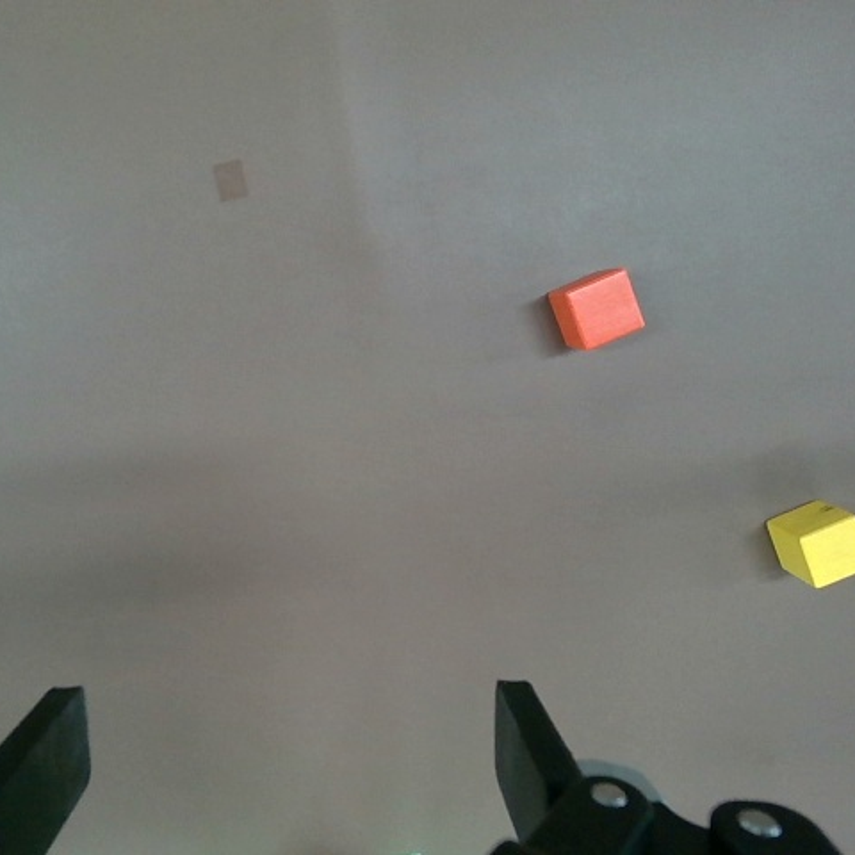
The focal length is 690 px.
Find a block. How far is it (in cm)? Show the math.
Pixel: (818, 538)
Edges: (804, 504), (835, 580)
Span in the image = sqrt((835 - 804)^2 + (580 - 504)^2) = 82 px
Actual span ≈ 6.6 cm
Distance = focal length * actual span / span in the image = 690 * 6.6 / 82 = 55.5 cm
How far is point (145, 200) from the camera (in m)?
0.556
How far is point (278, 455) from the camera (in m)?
0.594
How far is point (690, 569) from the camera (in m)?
0.612
